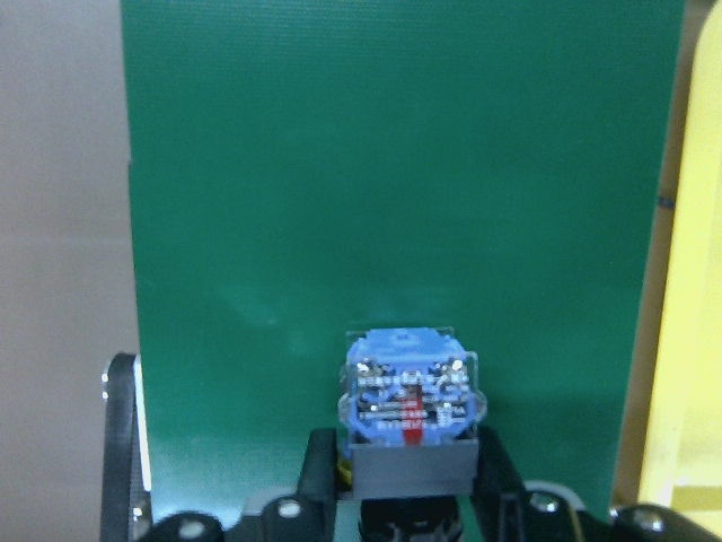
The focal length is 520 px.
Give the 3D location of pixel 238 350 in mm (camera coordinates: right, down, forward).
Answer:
(-38, 25, 155)

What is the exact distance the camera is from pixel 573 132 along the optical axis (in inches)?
5.63

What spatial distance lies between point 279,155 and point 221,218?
2.4cm

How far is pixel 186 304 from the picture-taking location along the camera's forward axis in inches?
5.95

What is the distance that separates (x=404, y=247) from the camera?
14.9cm

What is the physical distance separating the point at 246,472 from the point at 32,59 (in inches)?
7.03

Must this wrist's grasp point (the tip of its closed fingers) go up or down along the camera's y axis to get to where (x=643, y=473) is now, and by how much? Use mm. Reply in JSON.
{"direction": "down", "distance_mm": 25}

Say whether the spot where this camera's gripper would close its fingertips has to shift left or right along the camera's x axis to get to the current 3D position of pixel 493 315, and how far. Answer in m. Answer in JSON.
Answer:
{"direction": "right", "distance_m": 0.026}

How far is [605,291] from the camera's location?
15.3 cm

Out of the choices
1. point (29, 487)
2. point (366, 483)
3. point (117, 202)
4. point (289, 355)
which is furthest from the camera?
point (29, 487)

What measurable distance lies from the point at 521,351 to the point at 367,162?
7.3 centimetres

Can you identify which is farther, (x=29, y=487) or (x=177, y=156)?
(x=29, y=487)

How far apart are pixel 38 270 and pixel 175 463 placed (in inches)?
4.61

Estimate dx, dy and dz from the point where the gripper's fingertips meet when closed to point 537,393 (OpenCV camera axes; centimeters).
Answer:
(4.1, -2.1, 0.0)

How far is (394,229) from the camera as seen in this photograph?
14.8cm

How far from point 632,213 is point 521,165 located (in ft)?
0.115

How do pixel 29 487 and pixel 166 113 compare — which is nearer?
pixel 166 113

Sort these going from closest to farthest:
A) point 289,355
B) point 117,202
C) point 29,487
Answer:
point 289,355 < point 117,202 < point 29,487

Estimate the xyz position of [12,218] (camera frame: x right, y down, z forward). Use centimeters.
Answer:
(-14.9, -2.1, 21.8)

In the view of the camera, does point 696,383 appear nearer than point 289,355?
No

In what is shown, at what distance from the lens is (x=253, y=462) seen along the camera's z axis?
0.536ft

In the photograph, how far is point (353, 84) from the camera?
139 mm

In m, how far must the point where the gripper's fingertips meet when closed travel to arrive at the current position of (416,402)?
0.034

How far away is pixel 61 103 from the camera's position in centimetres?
20.8

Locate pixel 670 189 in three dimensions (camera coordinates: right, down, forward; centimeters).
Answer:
(11.7, -3.0, 20.1)

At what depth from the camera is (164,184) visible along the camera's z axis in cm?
14.4
